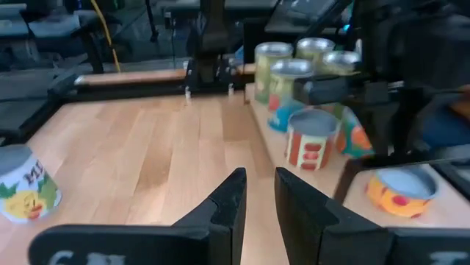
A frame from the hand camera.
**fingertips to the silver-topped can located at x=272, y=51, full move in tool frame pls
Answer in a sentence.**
Go 5.0cm right, 5.0cm up and 34.8cm forward.

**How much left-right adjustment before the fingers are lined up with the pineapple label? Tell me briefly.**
27.4cm left to line up with the pineapple label.

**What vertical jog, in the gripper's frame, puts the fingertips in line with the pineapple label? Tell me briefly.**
Roughly 11.5cm down.

